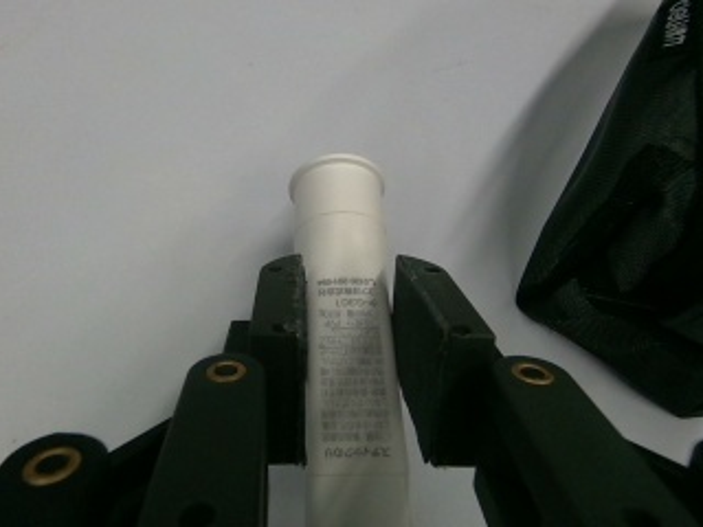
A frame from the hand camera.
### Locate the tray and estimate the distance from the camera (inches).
No tray in view, so I can't say.

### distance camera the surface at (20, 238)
about 5.7 inches

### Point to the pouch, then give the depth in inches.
(677, 231), 4.0 inches

